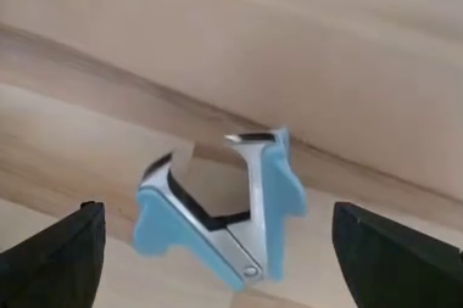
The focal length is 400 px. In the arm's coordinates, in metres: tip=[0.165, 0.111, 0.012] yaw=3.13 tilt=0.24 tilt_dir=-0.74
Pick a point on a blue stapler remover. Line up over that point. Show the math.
Blue stapler remover: at (222, 222)
Going straight down, the gripper lands at: (231, 193)
Gap right in the image: about -0.002 m
Gap up in the image: about -0.004 m
Image right, in the arm's axes = (cos(yaw), sin(yaw)) = (cos(3.13), sin(3.13)) = (-1.000, 0.012)
Image up, in the arm's axes = (-sin(yaw), cos(yaw)) = (-0.012, -1.000)
Move = gap right * image right + gap up * image up = -0.002 * (-1.000, 0.012) + (-0.004) * (-0.012, -1.000) = (0.002, 0.004) m
Target = tip + move = (0.165, 0.111) + (0.002, 0.004) = (0.167, 0.115) m
Distance to move = sqrt(0.002^2 + 0.004^2) = 0.004 m
Lined up already (within 0.02 m)? 0.004 < 0.02, so yes
